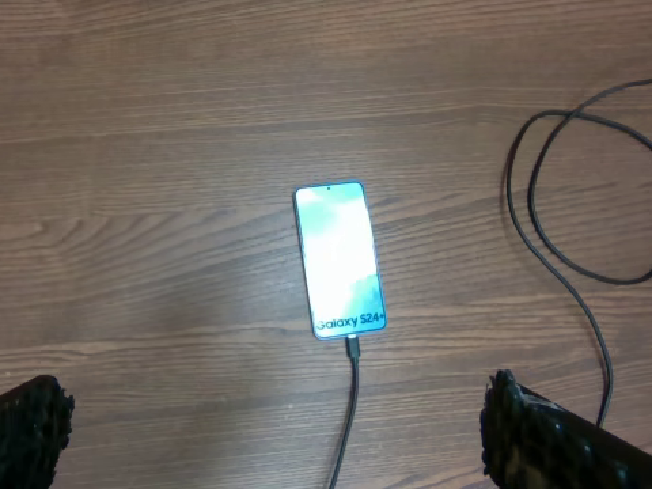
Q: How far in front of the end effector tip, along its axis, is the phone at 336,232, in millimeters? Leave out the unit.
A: 349
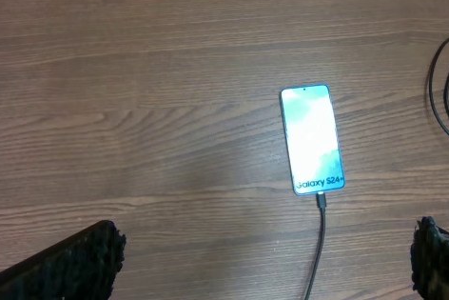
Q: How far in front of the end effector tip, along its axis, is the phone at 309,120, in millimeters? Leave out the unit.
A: 349
